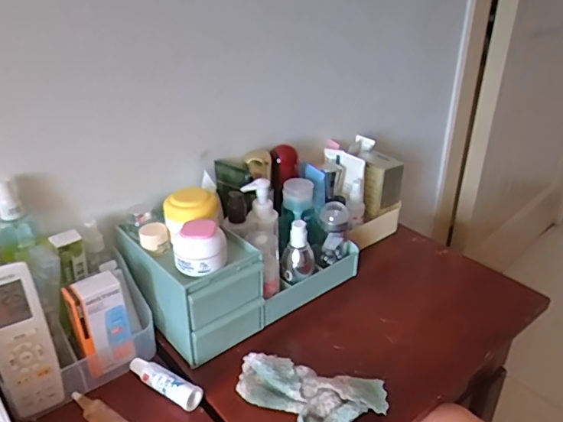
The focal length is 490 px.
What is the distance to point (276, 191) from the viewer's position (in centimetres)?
73.9

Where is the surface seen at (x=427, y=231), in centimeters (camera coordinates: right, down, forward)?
(38.1, 5.3, 127.5)

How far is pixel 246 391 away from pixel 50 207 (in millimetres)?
311

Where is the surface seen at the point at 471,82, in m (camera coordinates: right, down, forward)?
(0.433, -0.292, 1.111)

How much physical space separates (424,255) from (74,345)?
0.53 m

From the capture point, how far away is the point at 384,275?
0.83m

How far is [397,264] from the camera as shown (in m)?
0.82

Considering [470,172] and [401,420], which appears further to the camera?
[470,172]

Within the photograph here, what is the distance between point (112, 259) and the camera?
0.62 m

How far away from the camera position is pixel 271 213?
668 millimetres

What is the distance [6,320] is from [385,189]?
1.805 ft

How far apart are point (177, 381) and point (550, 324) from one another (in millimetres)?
1516

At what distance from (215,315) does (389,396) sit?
210mm

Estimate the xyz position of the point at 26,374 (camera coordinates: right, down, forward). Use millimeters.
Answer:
(-261, 168, 499)

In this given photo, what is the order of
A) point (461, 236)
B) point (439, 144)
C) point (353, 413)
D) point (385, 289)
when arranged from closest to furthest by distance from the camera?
point (353, 413), point (385, 289), point (439, 144), point (461, 236)

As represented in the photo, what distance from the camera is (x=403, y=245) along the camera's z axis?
808 millimetres

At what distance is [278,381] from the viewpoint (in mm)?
528

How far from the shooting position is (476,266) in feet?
2.47

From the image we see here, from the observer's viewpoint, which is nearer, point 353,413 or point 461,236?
point 353,413

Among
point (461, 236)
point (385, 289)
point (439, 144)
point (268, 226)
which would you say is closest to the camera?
point (268, 226)

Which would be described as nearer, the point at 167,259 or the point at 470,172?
the point at 167,259

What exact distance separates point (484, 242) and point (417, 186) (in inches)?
14.69

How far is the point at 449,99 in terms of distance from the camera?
3.839 ft
